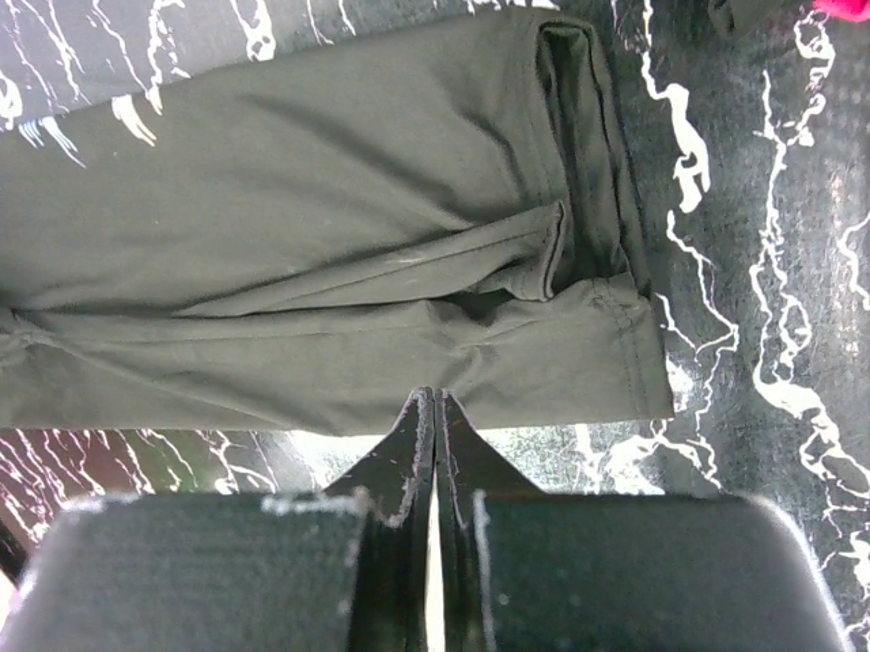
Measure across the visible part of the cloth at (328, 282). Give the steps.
Physical size: about 22.8 cm
Edges: (316, 48), (337, 434)
Size in the image = sqrt((337 - 316)^2 + (434 - 48)^2) = 387 px
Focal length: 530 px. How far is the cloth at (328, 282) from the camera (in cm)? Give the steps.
Depth = focal length * physical size / size in the image = 530 * 22.8 / 387 = 31.2 cm
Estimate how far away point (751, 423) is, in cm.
26.4
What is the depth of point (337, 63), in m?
0.253
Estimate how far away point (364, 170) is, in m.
0.271
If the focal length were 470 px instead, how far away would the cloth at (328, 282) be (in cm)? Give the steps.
Depth = focal length * physical size / size in the image = 470 * 22.8 / 387 = 27.7 cm
